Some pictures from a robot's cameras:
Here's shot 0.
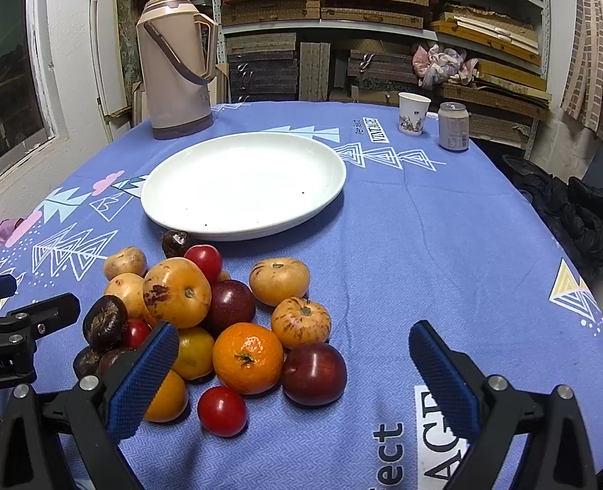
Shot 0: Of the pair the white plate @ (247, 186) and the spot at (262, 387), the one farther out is the white plate @ (247, 186).
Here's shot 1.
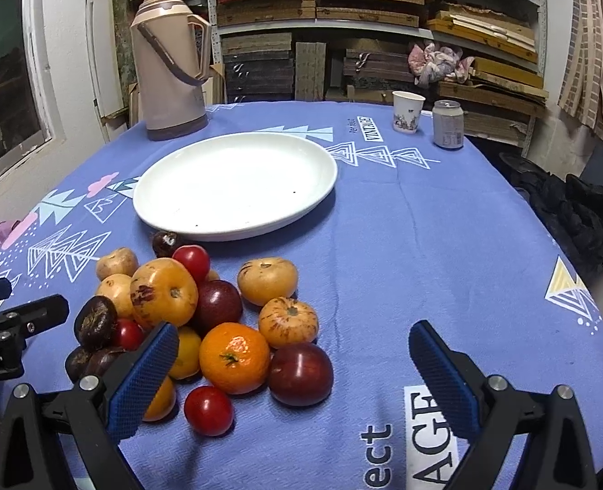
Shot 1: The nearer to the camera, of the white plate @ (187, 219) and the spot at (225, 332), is the spot at (225, 332).
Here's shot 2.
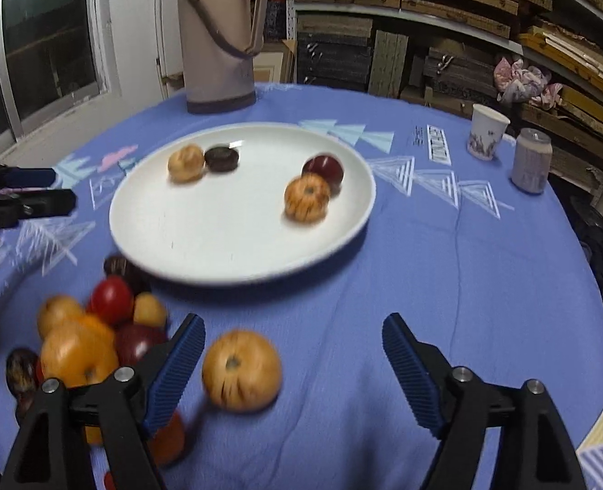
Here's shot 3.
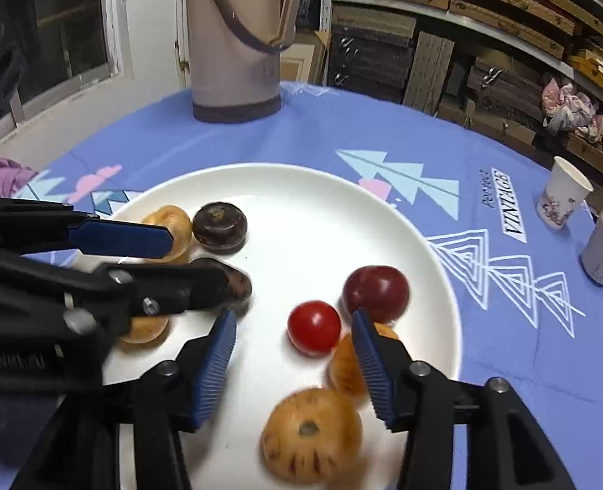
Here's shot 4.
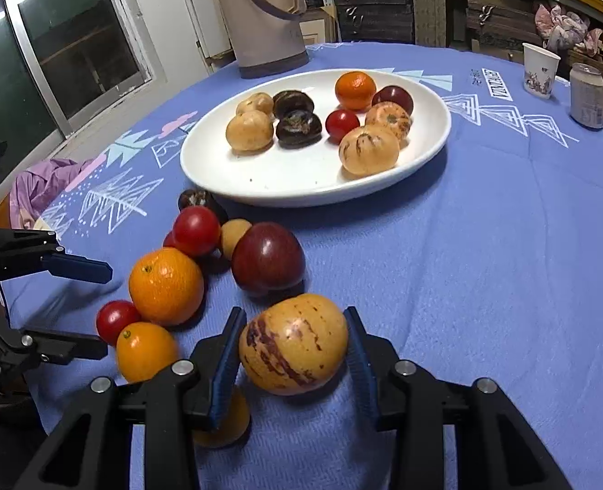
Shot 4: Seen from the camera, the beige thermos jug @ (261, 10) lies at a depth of 384 mm.
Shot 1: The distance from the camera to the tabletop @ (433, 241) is 273 mm.
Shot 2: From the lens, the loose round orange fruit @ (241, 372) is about 129 mm away.
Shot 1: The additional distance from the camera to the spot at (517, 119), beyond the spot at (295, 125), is 568 mm.
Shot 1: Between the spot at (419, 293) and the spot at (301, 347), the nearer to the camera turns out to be the spot at (301, 347).
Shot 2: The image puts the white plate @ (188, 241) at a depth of 229 mm.
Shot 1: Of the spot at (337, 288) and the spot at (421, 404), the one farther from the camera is the spot at (337, 288).
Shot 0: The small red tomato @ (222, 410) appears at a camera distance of 131 mm.
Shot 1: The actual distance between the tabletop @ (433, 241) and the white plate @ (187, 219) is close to 271 mm.
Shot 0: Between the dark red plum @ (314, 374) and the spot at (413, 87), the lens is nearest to the dark red plum @ (314, 374).
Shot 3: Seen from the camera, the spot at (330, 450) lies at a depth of 91 mm.
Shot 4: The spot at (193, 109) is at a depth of 443 mm.
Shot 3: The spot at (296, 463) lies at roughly 88 mm from the camera.
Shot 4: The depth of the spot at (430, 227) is 169 mm.
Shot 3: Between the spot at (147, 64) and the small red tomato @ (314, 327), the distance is 1495 mm.
